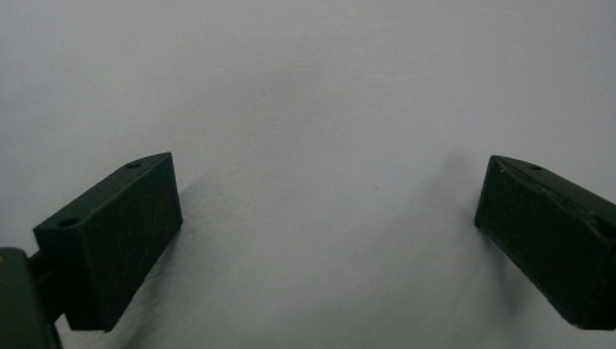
The camera sees the surface at 175,189 at a depth of 8.5 cm.
The distance from the camera to the surface at 483,108 is 11.8 cm.
From the viewpoint of this photo, the surface at 427,205 is 10.1 cm away.
From the surface at 175,189 to the surface at 427,205 it is 7.7 cm.
From where the picture was taken, the surface at 188,165 is about 10.5 cm away.
From the lens, the surface at 320,272 is about 9.2 cm away.
